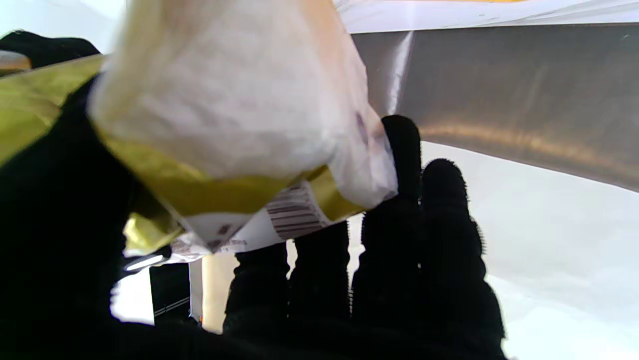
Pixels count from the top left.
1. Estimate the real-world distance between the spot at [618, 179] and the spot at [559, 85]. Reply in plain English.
They're about 0.139 m apart.
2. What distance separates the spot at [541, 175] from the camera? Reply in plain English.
Close to 0.387 m.
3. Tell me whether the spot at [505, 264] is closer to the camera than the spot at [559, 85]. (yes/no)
no
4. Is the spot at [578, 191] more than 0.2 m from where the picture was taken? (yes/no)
yes
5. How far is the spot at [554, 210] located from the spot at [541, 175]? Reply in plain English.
They're about 0.052 m apart.
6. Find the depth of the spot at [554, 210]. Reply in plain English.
Approximately 0.382 m.
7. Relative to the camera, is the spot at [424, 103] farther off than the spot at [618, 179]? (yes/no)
yes
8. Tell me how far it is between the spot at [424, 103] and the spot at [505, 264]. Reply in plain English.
It comes to 0.295 m.
